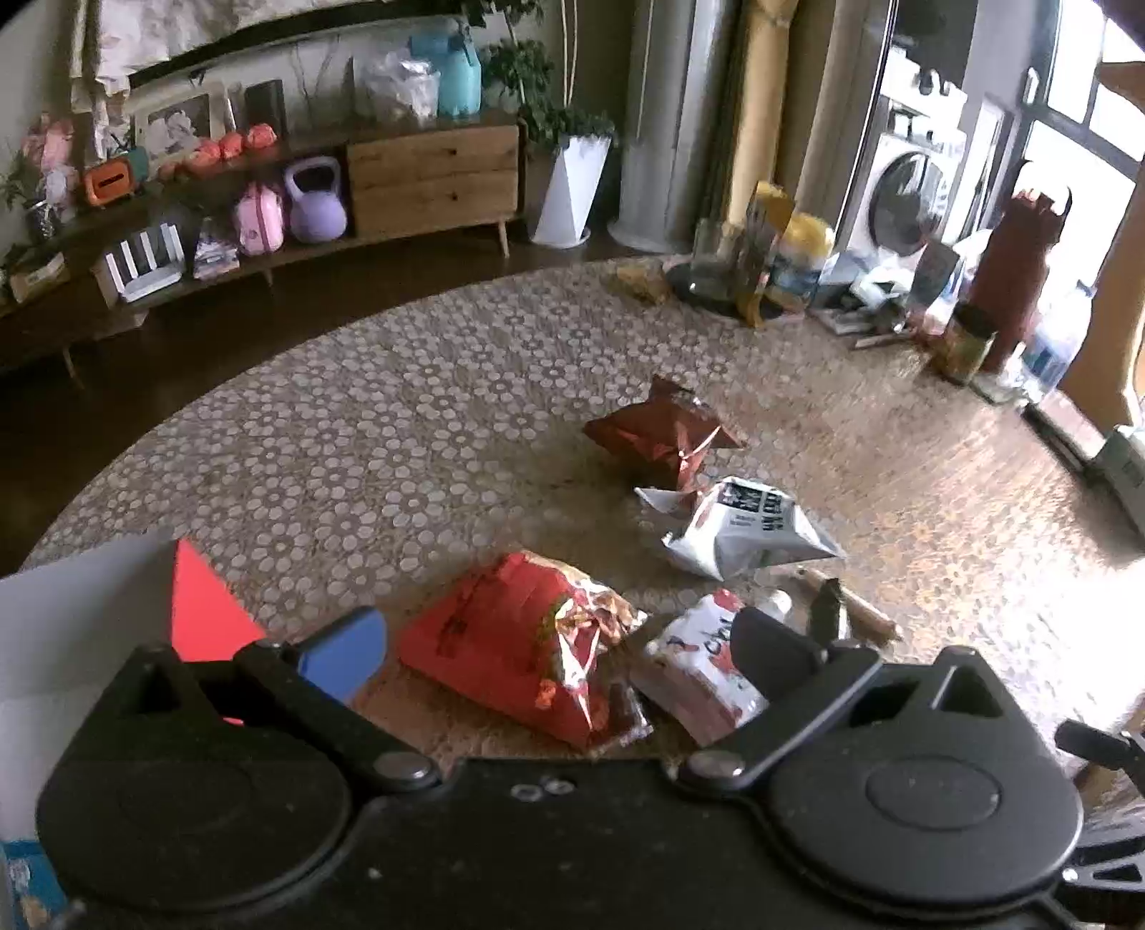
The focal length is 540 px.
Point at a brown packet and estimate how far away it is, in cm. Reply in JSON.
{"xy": [665, 434], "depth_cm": 34.3}
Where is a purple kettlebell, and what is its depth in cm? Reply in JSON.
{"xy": [315, 214], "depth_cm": 125.4}
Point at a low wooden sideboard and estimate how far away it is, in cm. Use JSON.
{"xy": [439, 176], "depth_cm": 131.8}
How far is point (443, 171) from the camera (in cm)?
131.1
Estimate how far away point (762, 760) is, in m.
0.060
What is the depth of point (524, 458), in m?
0.384
